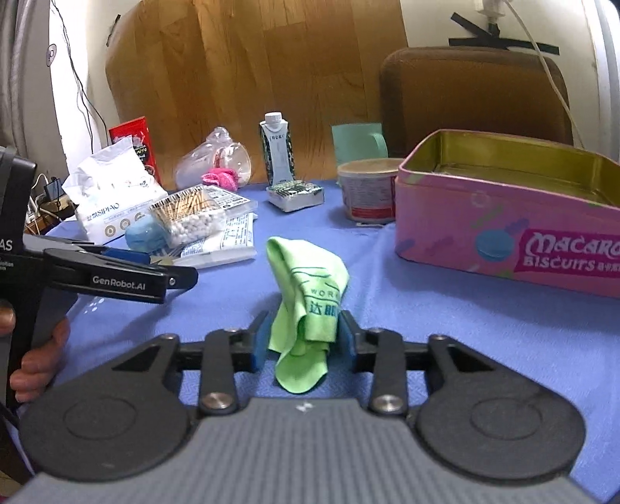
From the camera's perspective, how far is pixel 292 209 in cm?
34.5

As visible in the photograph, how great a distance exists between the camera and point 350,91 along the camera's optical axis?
0.464 meters

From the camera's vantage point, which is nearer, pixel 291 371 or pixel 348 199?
pixel 291 371

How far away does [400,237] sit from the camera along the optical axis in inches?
8.12

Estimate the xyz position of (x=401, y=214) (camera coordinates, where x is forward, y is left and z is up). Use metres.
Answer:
(0.196, -0.073, 0.022)

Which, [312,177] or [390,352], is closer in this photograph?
[390,352]

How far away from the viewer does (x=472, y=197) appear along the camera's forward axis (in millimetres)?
155

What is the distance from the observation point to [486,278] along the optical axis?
171mm

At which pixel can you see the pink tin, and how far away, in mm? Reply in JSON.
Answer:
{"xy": [504, 229], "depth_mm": 149}

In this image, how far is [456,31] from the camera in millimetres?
335

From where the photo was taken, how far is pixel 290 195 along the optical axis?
33.9 cm

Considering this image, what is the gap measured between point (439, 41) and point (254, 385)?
54.8cm

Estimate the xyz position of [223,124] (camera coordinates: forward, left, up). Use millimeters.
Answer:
(581, 167, 267)

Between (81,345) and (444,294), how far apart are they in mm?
267

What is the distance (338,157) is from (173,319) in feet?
1.110

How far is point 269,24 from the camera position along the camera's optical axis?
17.20 inches

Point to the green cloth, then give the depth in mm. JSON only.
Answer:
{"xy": [310, 295], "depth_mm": 123}

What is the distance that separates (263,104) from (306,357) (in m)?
0.535

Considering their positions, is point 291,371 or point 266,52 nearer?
point 291,371
